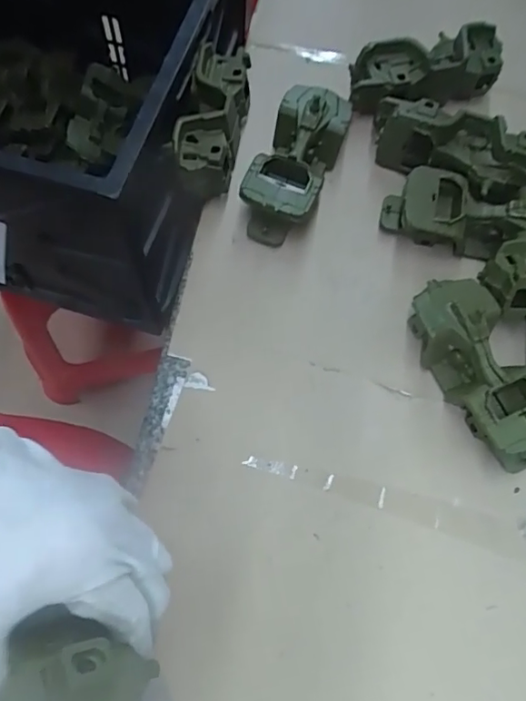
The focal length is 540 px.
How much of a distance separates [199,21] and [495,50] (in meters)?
0.344

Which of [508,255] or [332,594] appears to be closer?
[332,594]

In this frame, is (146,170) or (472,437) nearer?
(472,437)

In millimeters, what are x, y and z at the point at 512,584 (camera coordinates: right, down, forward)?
(222, 208, 475)

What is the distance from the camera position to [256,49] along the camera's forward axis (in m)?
0.694

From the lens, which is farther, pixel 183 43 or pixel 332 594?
pixel 183 43

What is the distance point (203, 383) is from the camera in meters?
0.529

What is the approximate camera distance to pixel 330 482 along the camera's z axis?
0.501 meters

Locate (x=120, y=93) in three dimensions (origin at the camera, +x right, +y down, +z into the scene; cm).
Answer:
(-22.7, -41.0, 85.8)

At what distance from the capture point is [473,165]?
1.907ft

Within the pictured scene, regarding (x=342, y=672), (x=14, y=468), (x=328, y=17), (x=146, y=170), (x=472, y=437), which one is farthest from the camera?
(x=328, y=17)

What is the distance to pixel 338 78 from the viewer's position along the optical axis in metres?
0.733

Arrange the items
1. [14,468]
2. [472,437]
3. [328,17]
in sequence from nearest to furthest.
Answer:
1. [14,468]
2. [472,437]
3. [328,17]

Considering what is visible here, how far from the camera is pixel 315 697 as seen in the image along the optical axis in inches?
17.44

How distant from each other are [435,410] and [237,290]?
0.237 metres

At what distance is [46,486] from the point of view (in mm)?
224

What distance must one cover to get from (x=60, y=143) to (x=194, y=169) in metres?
0.393

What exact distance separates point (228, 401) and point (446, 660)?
0.966 feet

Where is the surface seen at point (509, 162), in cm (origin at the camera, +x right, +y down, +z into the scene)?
(25.8, -19.8, 56.6)

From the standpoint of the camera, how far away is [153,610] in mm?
235

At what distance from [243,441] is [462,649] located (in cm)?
26.0

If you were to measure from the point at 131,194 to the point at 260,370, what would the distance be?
251 mm

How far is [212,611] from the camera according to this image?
0.461 metres
